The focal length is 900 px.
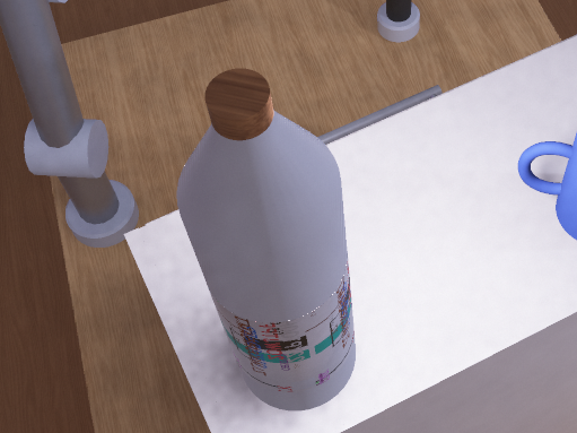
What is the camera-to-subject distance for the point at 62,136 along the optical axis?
1.132m

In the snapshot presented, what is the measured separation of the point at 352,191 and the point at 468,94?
14.2cm

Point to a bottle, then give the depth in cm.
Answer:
(271, 244), 45.7 cm

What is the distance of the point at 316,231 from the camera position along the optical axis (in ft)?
1.523

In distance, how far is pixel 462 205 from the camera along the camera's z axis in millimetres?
735

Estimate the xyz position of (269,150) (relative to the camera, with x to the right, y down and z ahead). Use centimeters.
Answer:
(-0.9, -3.1, 43.4)

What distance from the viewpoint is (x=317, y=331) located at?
555mm

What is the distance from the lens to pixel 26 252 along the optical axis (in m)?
2.136

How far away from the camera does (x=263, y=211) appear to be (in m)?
0.447

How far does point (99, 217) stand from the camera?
1277 millimetres

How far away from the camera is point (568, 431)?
1.025 meters

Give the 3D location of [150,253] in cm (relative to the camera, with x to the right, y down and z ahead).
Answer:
(-11.1, 3.0, 74.0)
